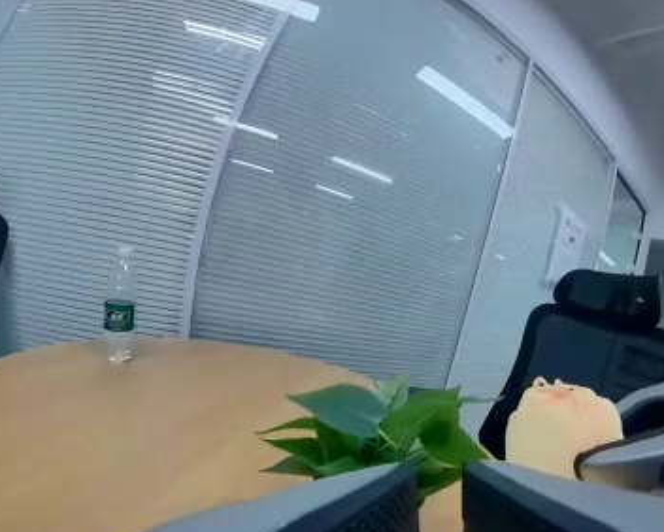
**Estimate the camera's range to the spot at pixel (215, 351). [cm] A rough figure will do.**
76 cm

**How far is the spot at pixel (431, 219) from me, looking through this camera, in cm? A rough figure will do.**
112 cm

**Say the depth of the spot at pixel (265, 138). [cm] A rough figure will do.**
98 cm

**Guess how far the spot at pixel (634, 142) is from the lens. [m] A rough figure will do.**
1.53 m

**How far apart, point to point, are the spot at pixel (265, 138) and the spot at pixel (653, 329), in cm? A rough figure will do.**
126 cm

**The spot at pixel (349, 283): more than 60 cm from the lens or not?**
yes

